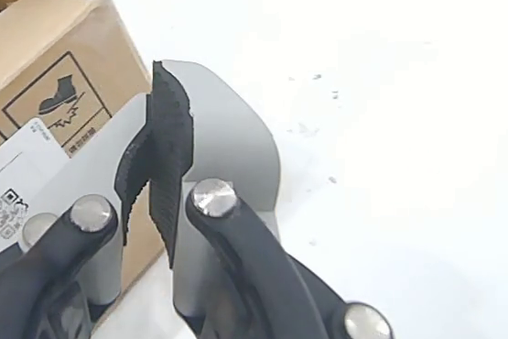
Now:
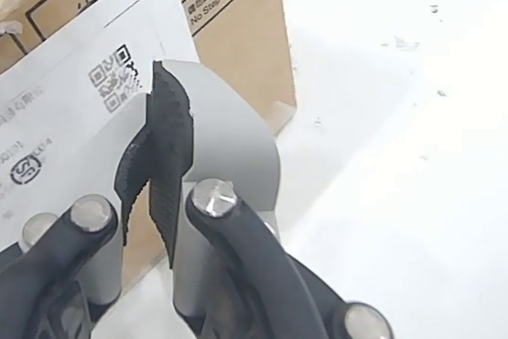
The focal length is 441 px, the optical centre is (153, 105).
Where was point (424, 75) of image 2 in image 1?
[321, 161]
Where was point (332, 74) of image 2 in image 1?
hidden
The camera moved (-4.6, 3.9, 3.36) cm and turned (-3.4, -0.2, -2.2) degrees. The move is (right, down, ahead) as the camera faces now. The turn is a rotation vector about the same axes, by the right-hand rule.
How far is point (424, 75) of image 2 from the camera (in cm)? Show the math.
In image 1: (321, 161)
Lens distortion: too large to triangulate
Depth ≈ 23.3 cm
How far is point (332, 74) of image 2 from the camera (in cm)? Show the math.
In image 1: hidden, so can't triangulate
Depth ≈ 25.3 cm
